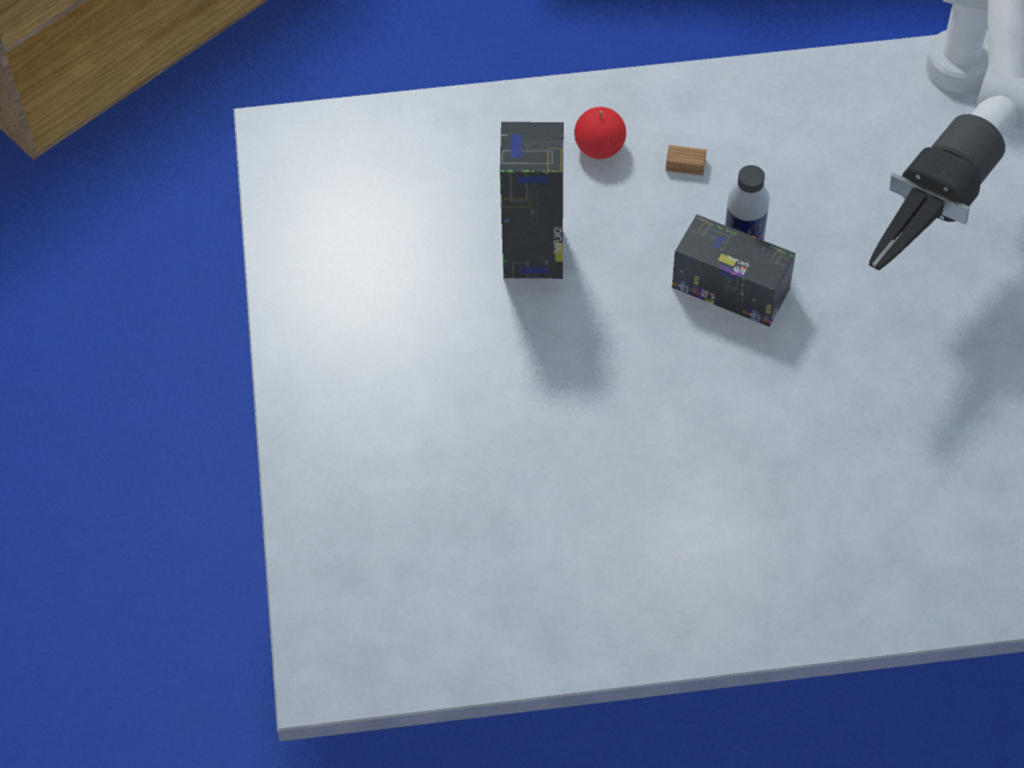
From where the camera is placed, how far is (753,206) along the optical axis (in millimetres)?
2434

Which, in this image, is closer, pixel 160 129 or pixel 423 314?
pixel 423 314

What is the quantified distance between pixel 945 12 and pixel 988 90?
1.265 m

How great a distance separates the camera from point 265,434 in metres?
2.399

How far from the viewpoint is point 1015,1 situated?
7.976 ft

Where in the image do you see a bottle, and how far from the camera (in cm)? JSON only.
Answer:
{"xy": [748, 202], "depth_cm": 243.1}

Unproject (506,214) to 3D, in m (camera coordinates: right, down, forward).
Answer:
(-0.006, -0.188, 2.403)

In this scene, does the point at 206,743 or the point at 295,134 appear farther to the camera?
the point at 206,743

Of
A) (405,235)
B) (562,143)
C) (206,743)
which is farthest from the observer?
(206,743)

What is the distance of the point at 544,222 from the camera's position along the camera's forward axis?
7.920 ft

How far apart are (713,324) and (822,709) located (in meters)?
0.736

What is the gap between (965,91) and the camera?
2639 mm

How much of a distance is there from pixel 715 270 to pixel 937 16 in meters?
1.387

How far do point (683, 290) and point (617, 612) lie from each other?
0.417 metres

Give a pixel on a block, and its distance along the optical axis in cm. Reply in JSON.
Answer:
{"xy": [686, 160], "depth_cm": 257.1}

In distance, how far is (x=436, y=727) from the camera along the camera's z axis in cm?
295.3

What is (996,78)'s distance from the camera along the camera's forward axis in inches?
95.41

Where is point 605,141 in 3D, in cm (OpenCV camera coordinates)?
(11.0, -28.6, 255.6)

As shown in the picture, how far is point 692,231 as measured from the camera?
8.037 feet
